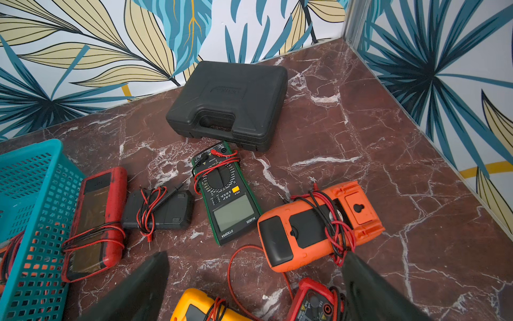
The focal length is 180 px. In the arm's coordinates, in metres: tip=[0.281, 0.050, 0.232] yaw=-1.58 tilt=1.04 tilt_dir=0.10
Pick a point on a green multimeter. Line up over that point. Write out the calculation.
Green multimeter: at (227, 194)
Where the gripper would land: (275, 273)
Offset right in the image: about -0.079 m
Offset up in the image: about 0.111 m
Image right, in the arm's axes = (cos(yaw), sin(yaw)) = (cos(-1.58), sin(-1.58)) = (-0.009, -1.000)
Image up, in the arm's axes = (-sin(yaw), cos(yaw)) = (1.000, -0.009)
Move = offset right * image right + offset up * image up = -0.079 * (-0.009, -1.000) + 0.111 * (1.000, -0.009) = (0.112, 0.078) m
New position = tip + move = (0.281, 0.050) + (0.112, 0.078) = (0.393, 0.128) m
Length of the move = sqrt(0.112^2 + 0.078^2) = 0.136 m
Already lined up (within 0.02 m)? 0.136 >= 0.02, so no
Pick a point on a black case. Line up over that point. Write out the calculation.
Black case: at (230, 103)
Where the gripper would land: (275, 273)
Offset right in the image: about -0.074 m
Offset up in the image: about 0.280 m
Image right, in the arm's axes = (cos(yaw), sin(yaw)) = (cos(-1.58), sin(-1.58)) = (-0.009, -1.000)
Image up, in the arm's axes = (-sin(yaw), cos(yaw)) = (1.000, -0.009)
Move = offset right * image right + offset up * image up = -0.074 * (-0.009, -1.000) + 0.280 * (1.000, -0.009) = (0.281, 0.071) m
New position = tip + move = (0.281, 0.050) + (0.281, 0.071) = (0.562, 0.121) m
Length of the move = sqrt(0.281^2 + 0.071^2) = 0.290 m
Already lined up (within 0.02 m)? 0.290 >= 0.02, so no
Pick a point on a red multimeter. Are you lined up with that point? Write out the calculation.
Red multimeter: at (94, 222)
Where the gripper would land: (275, 273)
Offset right in the image: about -0.322 m
Offset up in the image: about 0.072 m
Image right, in the arm's axes = (cos(yaw), sin(yaw)) = (cos(-1.58), sin(-1.58)) = (-0.009, -1.000)
Image up, in the arm's axes = (-sin(yaw), cos(yaw)) = (1.000, -0.009)
Move = offset right * image right + offset up * image up = -0.322 * (-0.009, -1.000) + 0.072 * (1.000, -0.009) = (0.075, 0.321) m
New position = tip + move = (0.281, 0.050) + (0.075, 0.321) = (0.356, 0.371) m
Length of the move = sqrt(0.075^2 + 0.321^2) = 0.330 m
Lined up (within 0.02 m)? 0.330 >= 0.02, so no
